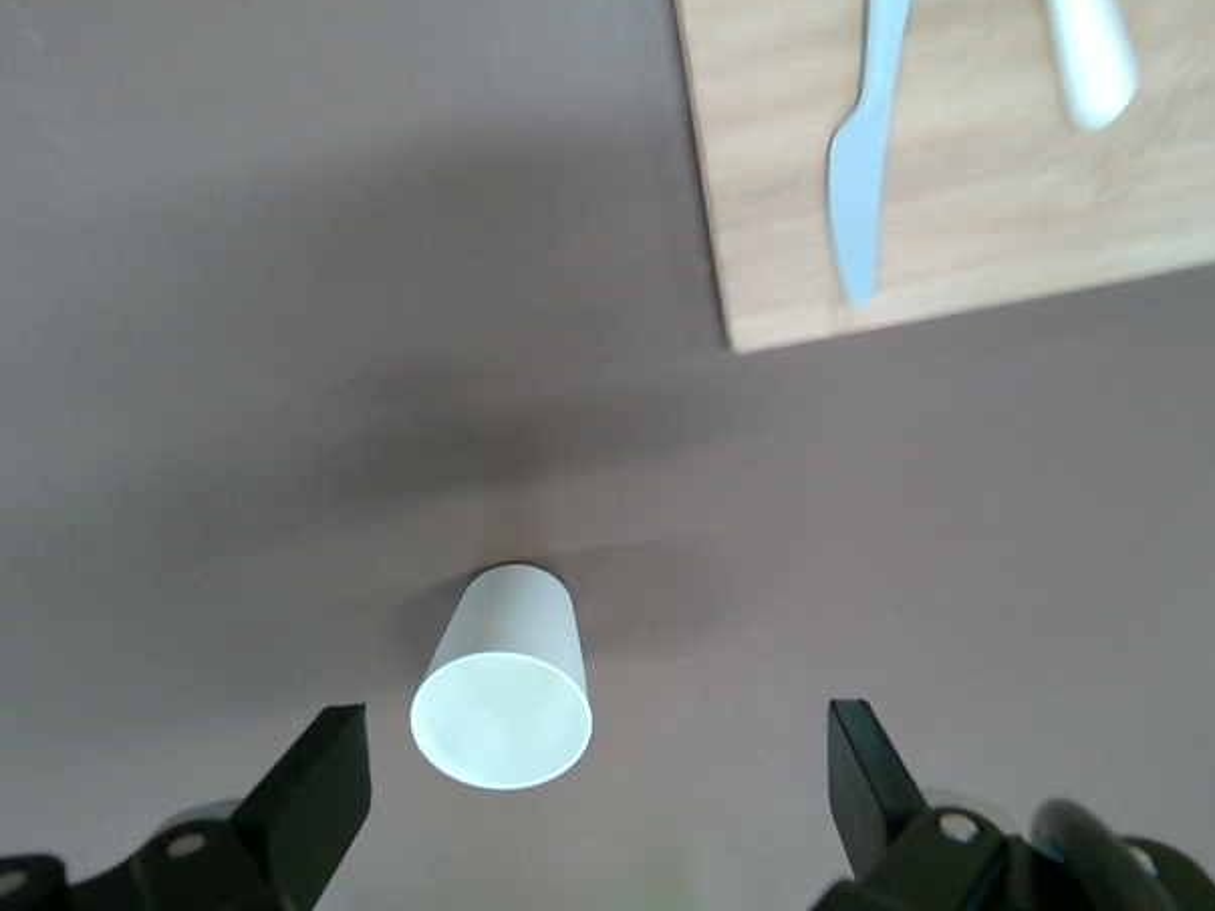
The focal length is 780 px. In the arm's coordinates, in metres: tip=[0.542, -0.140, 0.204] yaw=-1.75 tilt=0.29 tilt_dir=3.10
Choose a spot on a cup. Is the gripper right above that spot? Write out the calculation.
Cup: pixel (498, 704)
Spot straight below the gripper: (600, 380)
Gap right in the image ≈ -0.049 m
Gap up in the image ≈ -0.128 m
Image right, in the arm's axes = (cos(yaw), sin(yaw)) = (cos(-1.75), sin(-1.75)) = (-0.178, -0.984)
Image up, in the arm's axes = (-sin(yaw), cos(yaw)) = (0.984, -0.178)
Move = gap right · image right + gap up · image up = -0.049 · (-0.178, -0.984) + (-0.128) · (0.984, -0.178) = (-0.117, 0.071) m
Target = tip + move = (0.542, -0.140) + (-0.117, 0.071) = (0.425, -0.069) m
Length of the move = √((-0.117)² + 0.071²) = 0.137 m
Lined up (within 0.02 m)? 0.137 ≥ 0.02, so no
